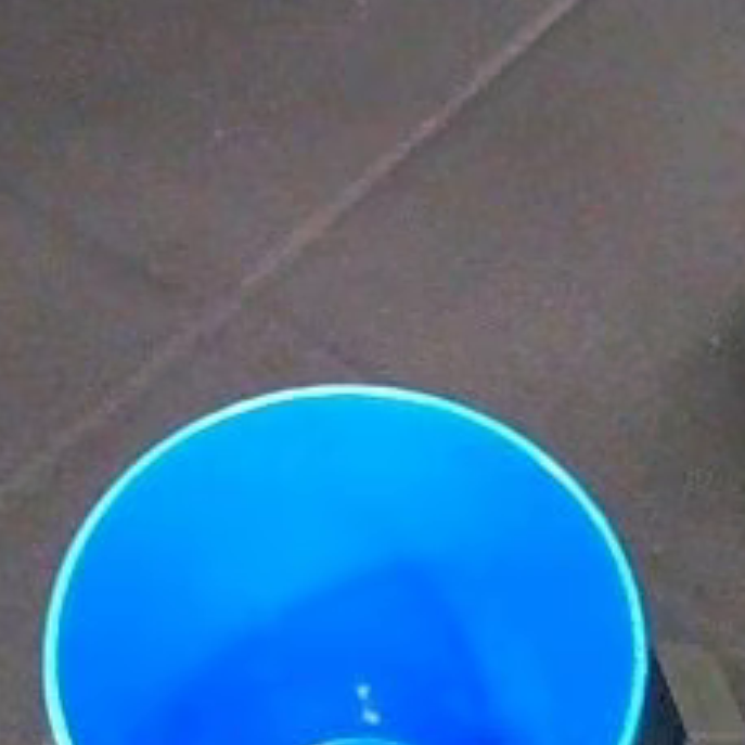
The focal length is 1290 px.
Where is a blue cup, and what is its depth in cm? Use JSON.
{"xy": [346, 629], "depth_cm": 18.6}
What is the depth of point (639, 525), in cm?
23.5
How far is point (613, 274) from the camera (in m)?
0.28
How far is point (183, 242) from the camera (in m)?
0.29
